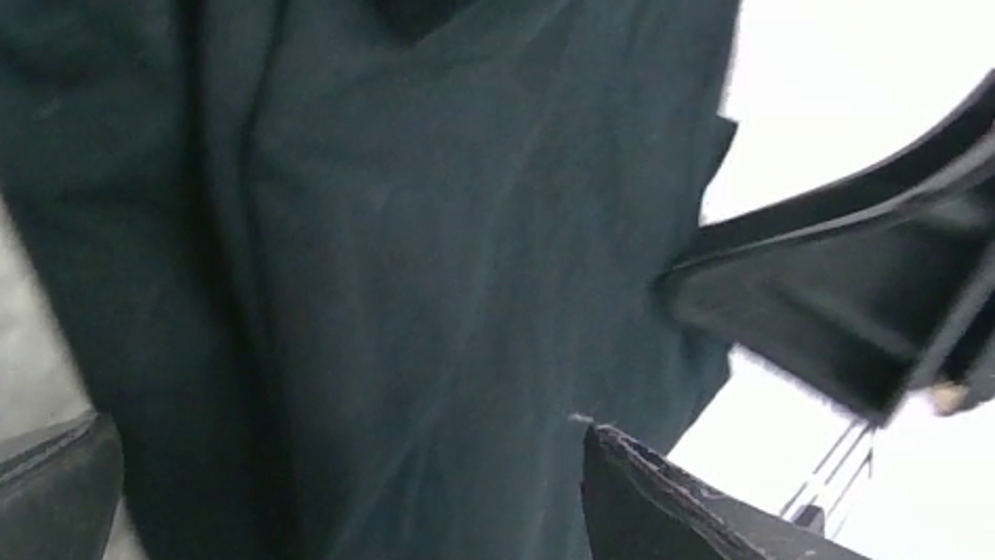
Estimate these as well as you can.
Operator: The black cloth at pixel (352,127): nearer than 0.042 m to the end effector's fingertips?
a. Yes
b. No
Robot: b.
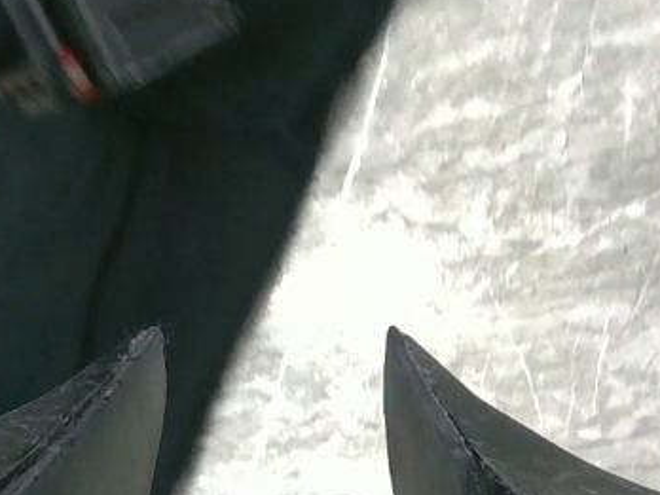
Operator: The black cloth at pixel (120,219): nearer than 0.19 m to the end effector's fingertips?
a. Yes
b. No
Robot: b.
